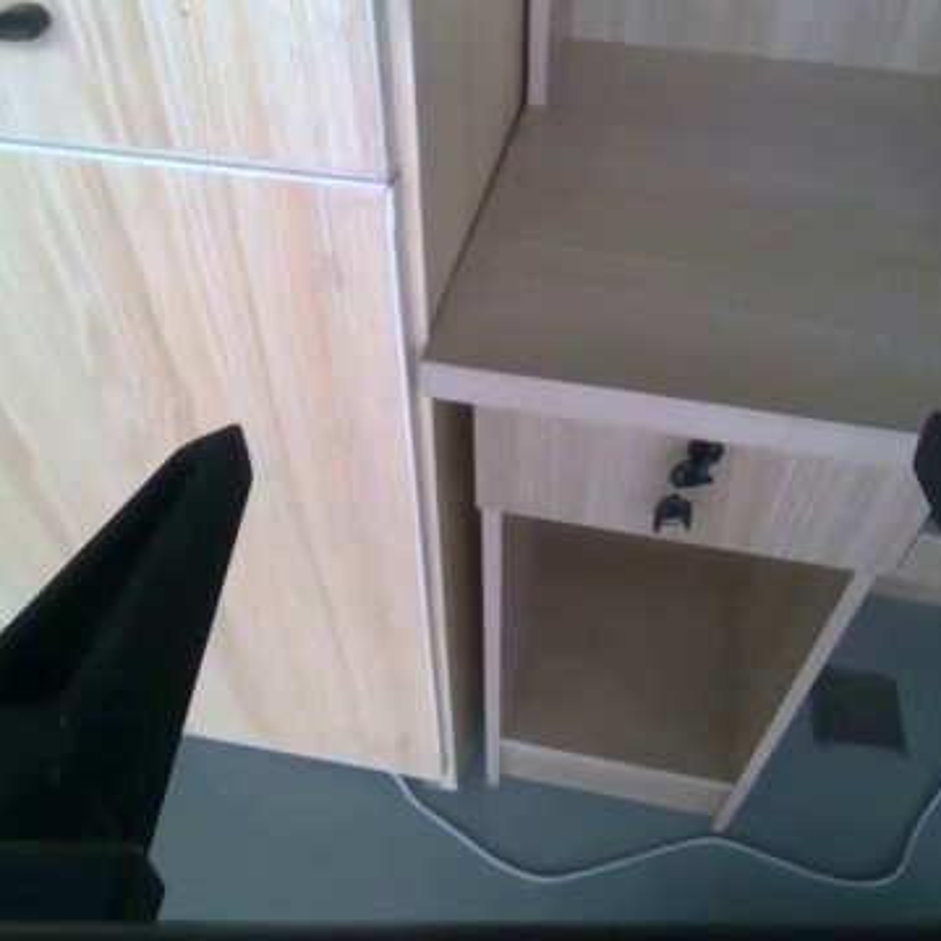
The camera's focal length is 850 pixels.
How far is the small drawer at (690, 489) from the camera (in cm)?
56.2
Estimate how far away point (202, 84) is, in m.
0.409
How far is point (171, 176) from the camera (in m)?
0.451
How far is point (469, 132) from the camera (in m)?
0.543
